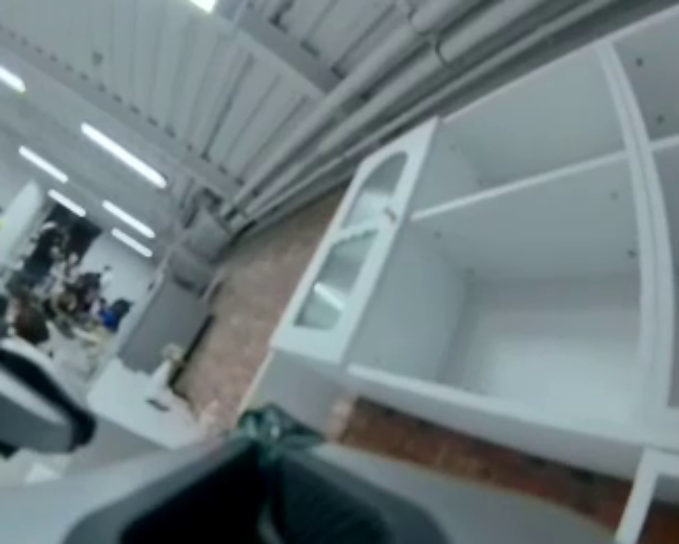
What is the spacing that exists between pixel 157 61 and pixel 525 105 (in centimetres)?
273.6

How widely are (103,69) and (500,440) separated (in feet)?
12.778

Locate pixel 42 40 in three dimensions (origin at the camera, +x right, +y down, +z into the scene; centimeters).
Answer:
(-294.6, -259.7, 197.6)

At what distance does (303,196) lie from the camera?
249.6 centimetres

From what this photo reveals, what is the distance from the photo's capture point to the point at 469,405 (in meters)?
0.333

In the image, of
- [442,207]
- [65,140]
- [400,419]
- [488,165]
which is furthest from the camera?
[65,140]

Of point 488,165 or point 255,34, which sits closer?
point 488,165

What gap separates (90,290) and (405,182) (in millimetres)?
6295

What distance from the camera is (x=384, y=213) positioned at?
673 mm

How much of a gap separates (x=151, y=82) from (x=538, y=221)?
318.0 centimetres

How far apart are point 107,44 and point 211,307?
2.689 meters

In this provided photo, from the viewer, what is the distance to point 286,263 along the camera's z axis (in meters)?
2.000

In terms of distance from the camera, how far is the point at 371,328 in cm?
55.0

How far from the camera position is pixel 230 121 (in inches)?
98.73

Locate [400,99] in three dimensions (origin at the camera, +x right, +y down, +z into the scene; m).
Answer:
(0.314, -0.809, 1.428)

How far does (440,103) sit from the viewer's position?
136.0cm

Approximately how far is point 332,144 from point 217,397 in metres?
1.581

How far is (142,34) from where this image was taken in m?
1.830

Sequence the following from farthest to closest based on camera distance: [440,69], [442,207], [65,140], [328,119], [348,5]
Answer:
[65,140], [328,119], [348,5], [440,69], [442,207]

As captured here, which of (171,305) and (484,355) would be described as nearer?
(484,355)

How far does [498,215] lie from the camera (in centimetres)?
51.8

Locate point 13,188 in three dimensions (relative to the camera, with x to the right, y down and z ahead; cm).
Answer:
(-622.3, -179.8, 402.0)

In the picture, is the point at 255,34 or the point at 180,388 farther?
the point at 180,388
